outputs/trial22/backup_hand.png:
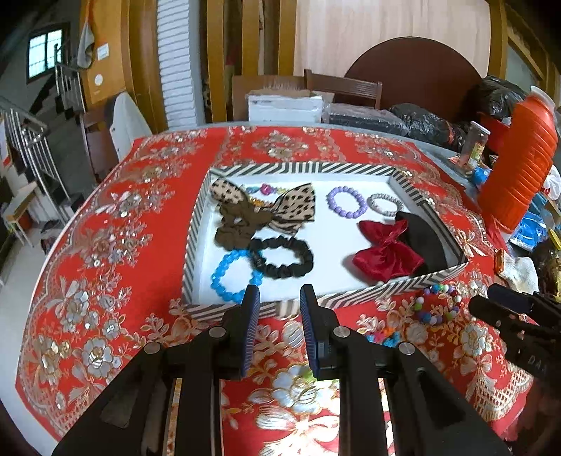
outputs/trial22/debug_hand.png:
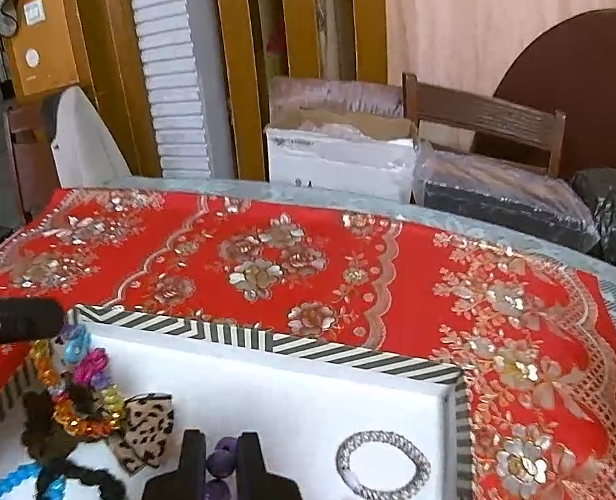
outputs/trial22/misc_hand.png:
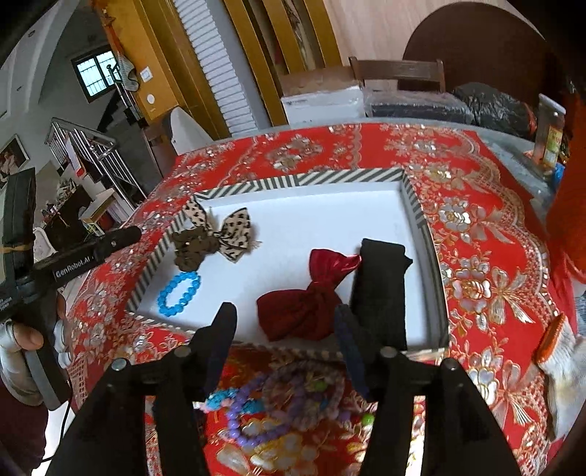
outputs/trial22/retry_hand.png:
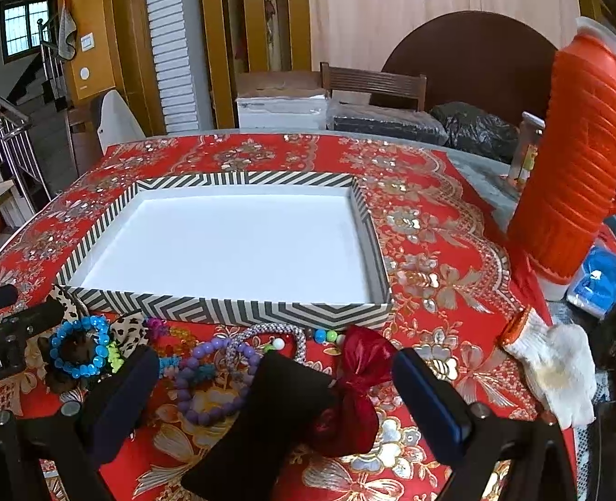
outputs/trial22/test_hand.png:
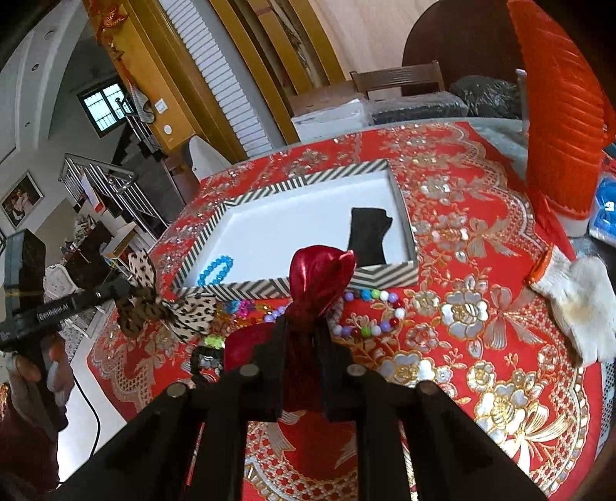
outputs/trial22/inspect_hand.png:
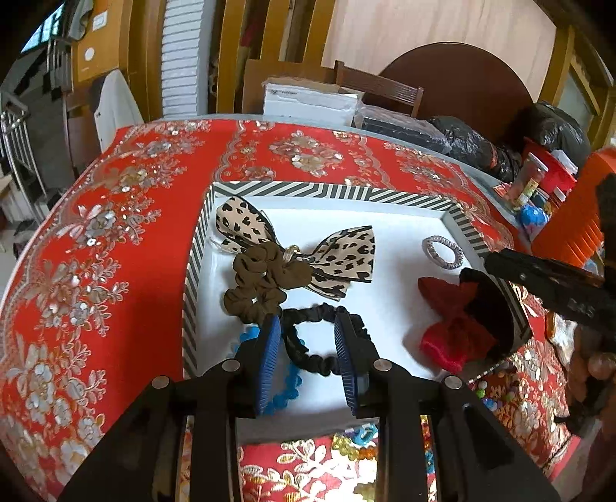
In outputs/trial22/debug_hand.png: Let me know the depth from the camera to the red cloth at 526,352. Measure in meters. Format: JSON {"estimate_m": 0.341}
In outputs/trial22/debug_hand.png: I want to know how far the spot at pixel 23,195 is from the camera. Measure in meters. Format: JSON {"estimate_m": 1.166}
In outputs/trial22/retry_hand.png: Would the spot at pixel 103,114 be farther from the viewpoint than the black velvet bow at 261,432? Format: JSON {"estimate": true}
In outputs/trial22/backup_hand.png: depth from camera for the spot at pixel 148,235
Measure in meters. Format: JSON {"estimate_m": 0.262}
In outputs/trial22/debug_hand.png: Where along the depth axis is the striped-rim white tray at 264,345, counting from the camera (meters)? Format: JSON {"estimate_m": 0.294}
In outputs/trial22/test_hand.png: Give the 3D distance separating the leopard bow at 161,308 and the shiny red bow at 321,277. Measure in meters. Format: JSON {"estimate_m": 0.230}
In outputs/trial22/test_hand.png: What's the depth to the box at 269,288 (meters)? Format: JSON {"estimate_m": 0.254}
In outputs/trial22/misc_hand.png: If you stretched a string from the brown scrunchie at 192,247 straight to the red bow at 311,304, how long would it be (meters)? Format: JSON {"estimate_m": 0.169}
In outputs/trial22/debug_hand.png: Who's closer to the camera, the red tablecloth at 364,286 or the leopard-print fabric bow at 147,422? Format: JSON {"estimate": "leopard-print fabric bow"}
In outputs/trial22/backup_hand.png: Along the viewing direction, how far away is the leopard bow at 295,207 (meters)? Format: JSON {"estimate_m": 0.267}
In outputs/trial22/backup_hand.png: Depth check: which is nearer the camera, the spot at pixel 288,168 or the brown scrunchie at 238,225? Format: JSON {"estimate": "brown scrunchie at 238,225"}
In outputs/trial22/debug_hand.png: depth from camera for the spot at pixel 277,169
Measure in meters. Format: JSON {"estimate_m": 0.710}
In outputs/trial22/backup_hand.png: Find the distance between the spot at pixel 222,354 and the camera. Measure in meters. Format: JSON {"estimate_m": 0.069}
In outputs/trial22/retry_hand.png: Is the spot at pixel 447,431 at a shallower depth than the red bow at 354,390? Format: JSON {"estimate": true}
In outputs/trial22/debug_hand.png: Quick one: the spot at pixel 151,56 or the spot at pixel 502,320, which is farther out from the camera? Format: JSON {"estimate": "spot at pixel 151,56"}
